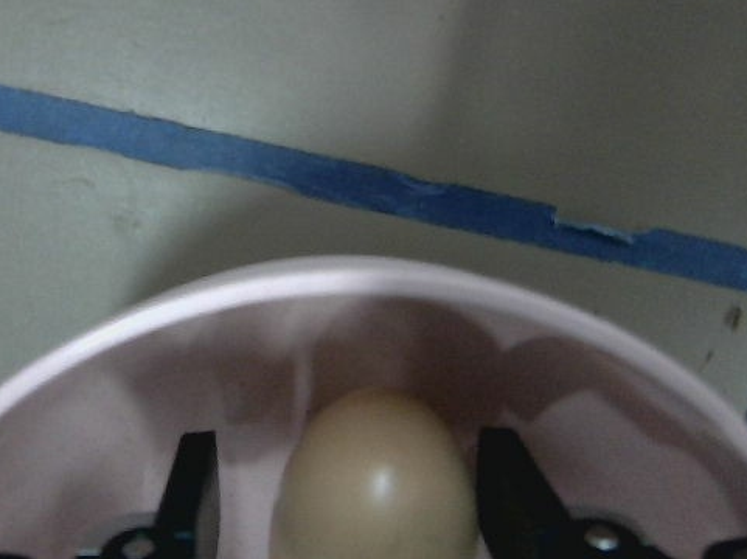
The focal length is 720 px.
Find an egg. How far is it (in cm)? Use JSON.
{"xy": [376, 497], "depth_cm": 13.1}
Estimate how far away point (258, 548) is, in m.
0.172
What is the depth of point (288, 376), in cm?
16.0
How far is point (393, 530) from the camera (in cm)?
13.0
